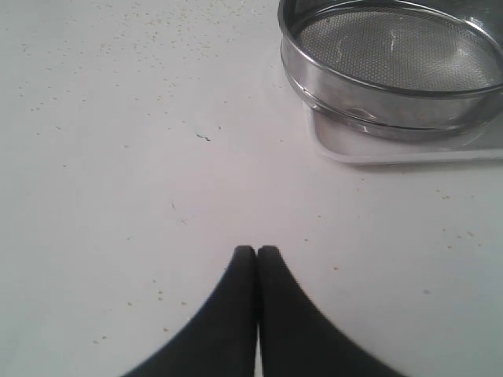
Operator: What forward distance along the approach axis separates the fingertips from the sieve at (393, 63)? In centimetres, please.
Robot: 25.7cm
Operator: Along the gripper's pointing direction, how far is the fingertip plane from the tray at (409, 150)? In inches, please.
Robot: 7.3in
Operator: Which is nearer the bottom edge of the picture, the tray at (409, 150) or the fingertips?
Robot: the fingertips
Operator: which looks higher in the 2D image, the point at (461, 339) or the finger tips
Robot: the finger tips
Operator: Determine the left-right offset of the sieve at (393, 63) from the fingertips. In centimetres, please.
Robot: 12.5cm right
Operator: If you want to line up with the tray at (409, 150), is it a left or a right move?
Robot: right
